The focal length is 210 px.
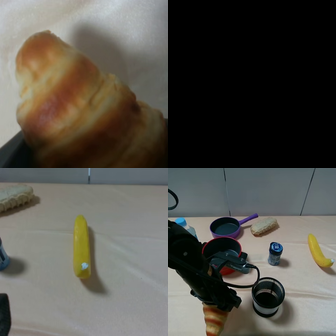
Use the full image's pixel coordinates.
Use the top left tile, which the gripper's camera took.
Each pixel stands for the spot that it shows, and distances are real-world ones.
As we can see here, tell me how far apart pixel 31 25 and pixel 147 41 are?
0.282ft

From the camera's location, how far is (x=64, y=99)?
3.47 inches

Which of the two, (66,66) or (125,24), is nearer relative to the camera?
(66,66)

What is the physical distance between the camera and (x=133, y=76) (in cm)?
17.2

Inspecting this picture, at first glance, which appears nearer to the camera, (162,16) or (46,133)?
(46,133)

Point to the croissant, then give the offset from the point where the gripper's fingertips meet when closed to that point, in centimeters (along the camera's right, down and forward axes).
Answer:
(81,112), offset (-0.8, -1.9, -3.7)

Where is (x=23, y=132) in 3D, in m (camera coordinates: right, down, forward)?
(-0.027, 0.022, 0.097)

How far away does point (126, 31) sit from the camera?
157 mm

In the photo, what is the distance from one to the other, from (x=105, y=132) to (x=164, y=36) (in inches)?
4.34

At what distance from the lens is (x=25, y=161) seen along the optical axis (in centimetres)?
9.9

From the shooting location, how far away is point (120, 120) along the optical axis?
0.088m

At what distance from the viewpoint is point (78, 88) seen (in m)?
0.090

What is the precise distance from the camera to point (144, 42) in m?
0.162

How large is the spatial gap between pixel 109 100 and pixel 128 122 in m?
0.012

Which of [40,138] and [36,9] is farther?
[36,9]

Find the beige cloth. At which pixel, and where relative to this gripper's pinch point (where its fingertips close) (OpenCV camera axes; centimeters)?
(144,52), offset (4.0, -5.5, 4.2)

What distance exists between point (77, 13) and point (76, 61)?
6.4 centimetres

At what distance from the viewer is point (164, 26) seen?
16.0 centimetres

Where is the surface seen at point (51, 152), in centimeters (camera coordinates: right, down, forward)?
(-1.3, 2.8, 8.6)
